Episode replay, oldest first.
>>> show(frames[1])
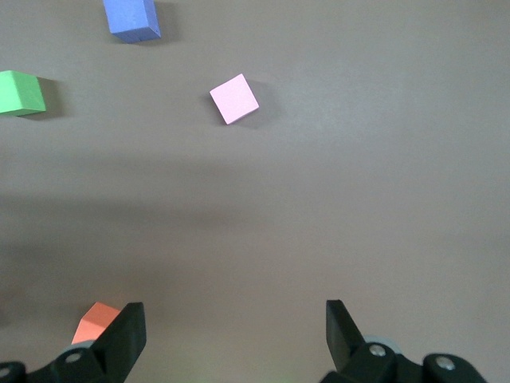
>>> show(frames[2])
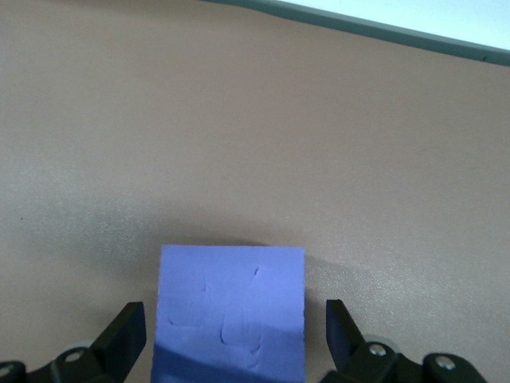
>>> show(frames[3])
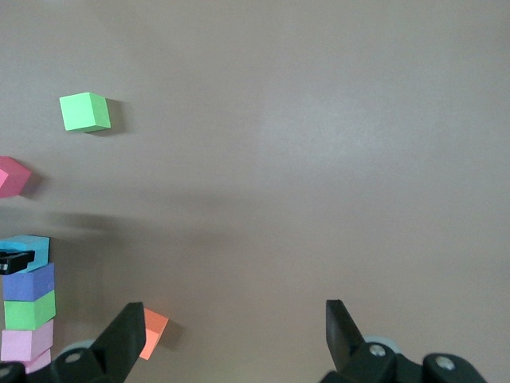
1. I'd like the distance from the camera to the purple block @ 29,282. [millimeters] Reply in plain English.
The purple block @ 29,282 sits about 596mm away.
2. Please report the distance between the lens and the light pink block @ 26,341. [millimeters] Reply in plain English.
Depth: 609mm.
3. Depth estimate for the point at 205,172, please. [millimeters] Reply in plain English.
625mm, roughly.
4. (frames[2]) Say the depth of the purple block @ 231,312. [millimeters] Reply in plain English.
126mm from the camera.
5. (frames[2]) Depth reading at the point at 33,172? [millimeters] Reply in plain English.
Depth: 208mm.
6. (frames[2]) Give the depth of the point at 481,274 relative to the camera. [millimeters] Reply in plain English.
Depth: 180mm.
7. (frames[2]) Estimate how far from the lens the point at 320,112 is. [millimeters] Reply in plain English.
Approximately 207mm.
